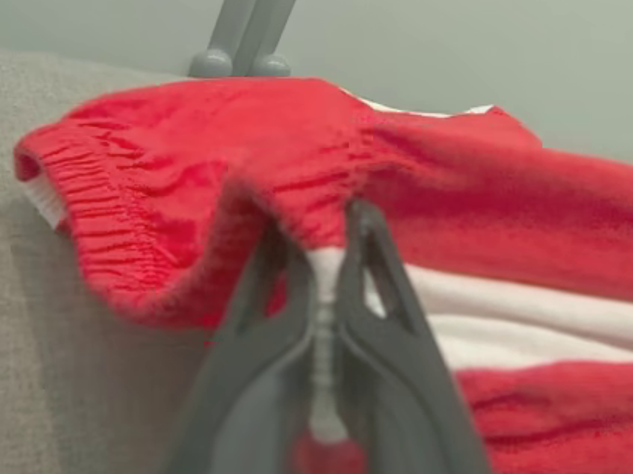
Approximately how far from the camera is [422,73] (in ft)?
2.635

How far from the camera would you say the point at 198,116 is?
226 millimetres

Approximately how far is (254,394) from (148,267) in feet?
0.361

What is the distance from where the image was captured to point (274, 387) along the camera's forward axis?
7.4 cm

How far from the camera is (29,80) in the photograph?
0.306 metres

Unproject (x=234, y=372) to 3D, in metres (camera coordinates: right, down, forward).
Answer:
(-0.008, 0.013, 0.075)

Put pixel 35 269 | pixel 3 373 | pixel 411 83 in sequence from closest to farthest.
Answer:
pixel 3 373 → pixel 35 269 → pixel 411 83

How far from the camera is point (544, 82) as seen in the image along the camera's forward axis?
87.9 cm

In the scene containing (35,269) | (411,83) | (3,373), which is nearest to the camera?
(3,373)

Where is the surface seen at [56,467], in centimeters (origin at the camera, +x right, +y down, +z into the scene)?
(-6.0, 5.3, 17.3)

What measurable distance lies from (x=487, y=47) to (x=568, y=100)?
0.541 ft

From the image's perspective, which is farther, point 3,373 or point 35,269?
point 35,269

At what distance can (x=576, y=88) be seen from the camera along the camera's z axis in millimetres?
905

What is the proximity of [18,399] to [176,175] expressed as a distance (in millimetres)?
69

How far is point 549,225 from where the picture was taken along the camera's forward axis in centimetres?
11.7

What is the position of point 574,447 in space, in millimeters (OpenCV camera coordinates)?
(38, 31, 112)

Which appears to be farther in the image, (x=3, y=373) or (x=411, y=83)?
(x=411, y=83)

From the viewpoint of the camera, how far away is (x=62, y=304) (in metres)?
0.210

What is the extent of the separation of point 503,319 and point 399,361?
1.65 inches

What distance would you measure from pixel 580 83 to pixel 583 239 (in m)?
0.852

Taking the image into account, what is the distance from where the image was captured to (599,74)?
899 mm

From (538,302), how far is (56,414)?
12.4 cm
